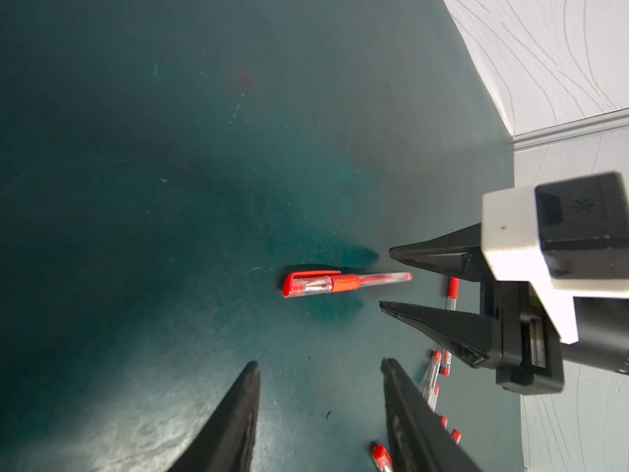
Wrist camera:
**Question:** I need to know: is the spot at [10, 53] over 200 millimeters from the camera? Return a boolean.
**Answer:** false

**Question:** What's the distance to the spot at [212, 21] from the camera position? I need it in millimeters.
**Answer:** approx. 134 millimeters

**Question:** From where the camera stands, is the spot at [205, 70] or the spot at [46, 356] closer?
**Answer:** the spot at [46, 356]

